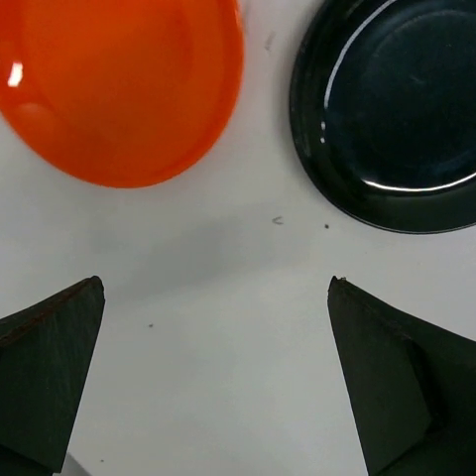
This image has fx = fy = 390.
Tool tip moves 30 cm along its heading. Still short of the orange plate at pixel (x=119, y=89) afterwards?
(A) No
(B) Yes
(A)

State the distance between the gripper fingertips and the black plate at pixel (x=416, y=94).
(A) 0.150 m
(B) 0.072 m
(A)

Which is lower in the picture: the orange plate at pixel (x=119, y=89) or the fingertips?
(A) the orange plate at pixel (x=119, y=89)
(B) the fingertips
(B)

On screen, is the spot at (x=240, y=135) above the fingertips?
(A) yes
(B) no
(A)

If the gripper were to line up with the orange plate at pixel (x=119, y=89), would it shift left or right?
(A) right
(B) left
(B)

